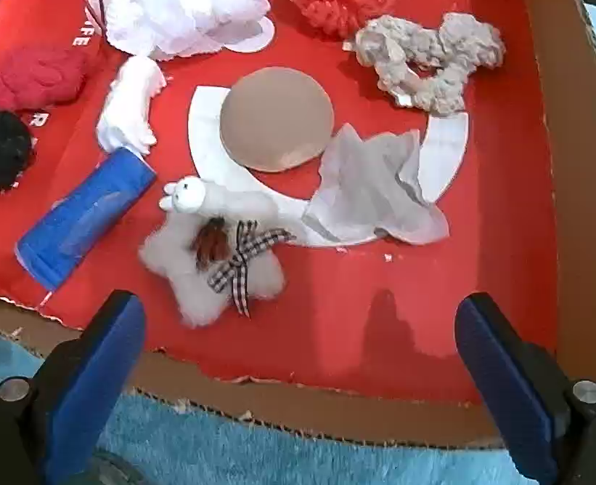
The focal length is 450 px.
Question: depth from camera for the surface at (38, 254)
Answer: 7.1 inches

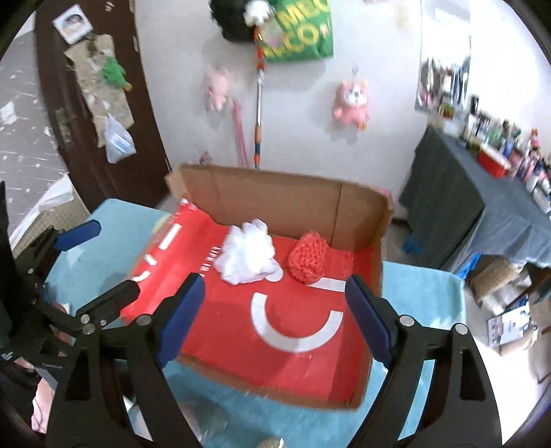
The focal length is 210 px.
Question: depth from camera for the surface at (301, 373)
Answer: 8.8 inches

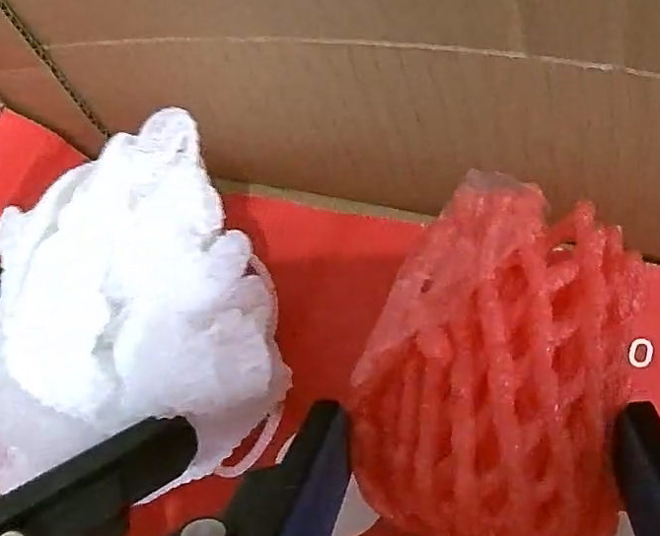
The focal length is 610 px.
Question: depth from camera for the surface at (440, 96)
Answer: 4.9 inches

